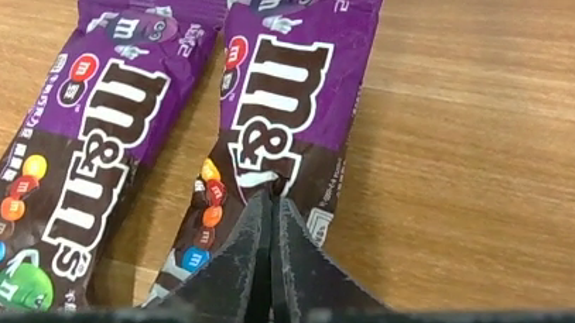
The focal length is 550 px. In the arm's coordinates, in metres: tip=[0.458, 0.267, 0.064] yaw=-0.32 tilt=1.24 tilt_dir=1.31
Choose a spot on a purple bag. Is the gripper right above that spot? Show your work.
Purple bag: at (127, 69)
Spot straight below the gripper: (290, 233)
Gap right in the picture ≈ -0.051 m
Gap up in the picture ≈ 0.053 m
Picture right, in the arm's axes = (cos(yaw), sin(yaw)) = (cos(-0.32), sin(-0.32)) = (0.949, -0.315)
Picture up, in the arm's axes = (-sin(yaw), cos(yaw)) = (0.315, 0.949)
Move = gap right * picture right + gap up * picture up = -0.051 * (0.949, -0.315) + 0.053 * (0.315, 0.949) = (-0.032, 0.066) m
New position = tip + move = (0.458, 0.267) + (-0.032, 0.066) = (0.426, 0.333) m
Length of the move = sqrt((-0.032)^2 + 0.066^2) = 0.073 m
Lined up (within 0.02 m)? 0.073 >= 0.02, so no
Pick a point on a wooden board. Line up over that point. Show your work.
Wooden board: at (510, 174)
Spot straight below the gripper: (290, 233)
Gap right in the picture ≈ 0.071 m
Gap up in the picture ≈ 0.016 m
Picture right, in the arm's axes = (cos(yaw), sin(yaw)) = (cos(-0.32), sin(-0.32)) = (0.949, -0.315)
Picture up, in the arm's axes = (-sin(yaw), cos(yaw)) = (0.315, 0.949)
Move = gap right * picture right + gap up * picture up = 0.071 * (0.949, -0.315) + 0.016 * (0.315, 0.949) = (0.072, -0.007) m
New position = tip + move = (0.458, 0.267) + (0.072, -0.007) = (0.530, 0.260) m
Length of the move = sqrt(0.072^2 + (-0.007)^2) = 0.072 m
Already lined up (within 0.02 m)? 0.072 >= 0.02, so no
